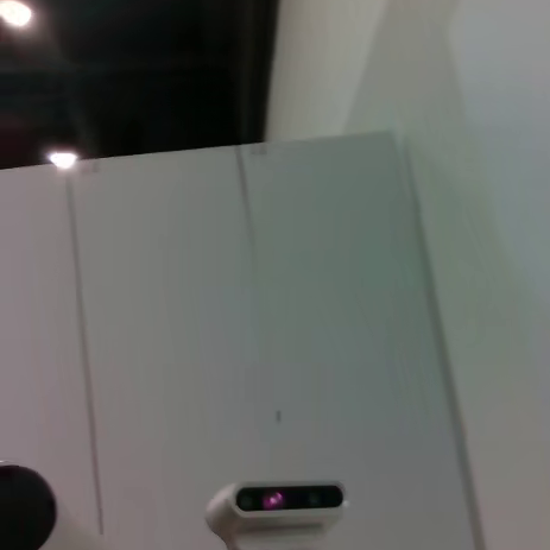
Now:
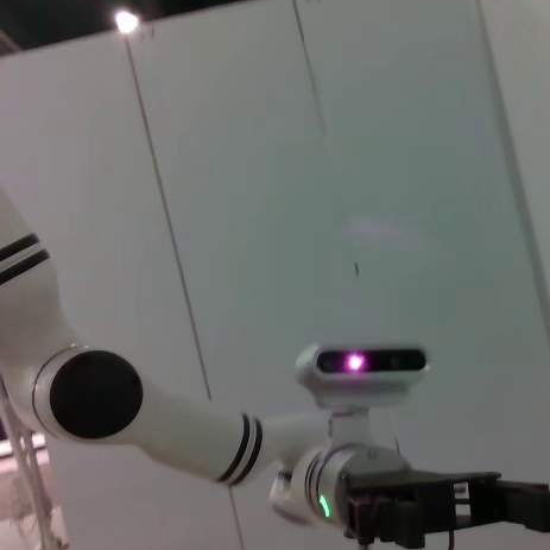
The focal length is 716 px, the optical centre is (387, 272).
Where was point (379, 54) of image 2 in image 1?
[316, 209]
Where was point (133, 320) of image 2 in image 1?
[27, 457]
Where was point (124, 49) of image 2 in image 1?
[63, 182]
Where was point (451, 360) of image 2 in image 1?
[365, 518]
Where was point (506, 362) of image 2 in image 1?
[421, 523]
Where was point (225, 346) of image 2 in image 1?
[124, 492]
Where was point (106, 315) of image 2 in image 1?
out of view
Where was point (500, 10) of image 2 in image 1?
[431, 181]
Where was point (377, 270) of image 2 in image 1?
[295, 418]
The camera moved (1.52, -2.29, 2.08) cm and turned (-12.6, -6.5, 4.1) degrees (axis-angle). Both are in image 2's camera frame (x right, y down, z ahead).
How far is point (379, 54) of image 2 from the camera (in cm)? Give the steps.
Same point in image 1: (316, 209)
Lens distortion: small
Without the rotation = (316, 209) rotated by (12.6, 6.5, -4.1) degrees = (386, 48)
Shift in x = 386 - 379 = 7 px, too small to triangulate
Depth ≈ 166.8 cm
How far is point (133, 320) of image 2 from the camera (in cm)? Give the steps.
Same point in image 1: (27, 457)
Lens distortion: small
Without the rotation = (27, 457) rotated by (12.6, 6.5, -4.1) degrees = (141, 311)
Shift in y = 311 - 320 = -9 px, too small to triangulate
Depth ≈ 162.8 cm
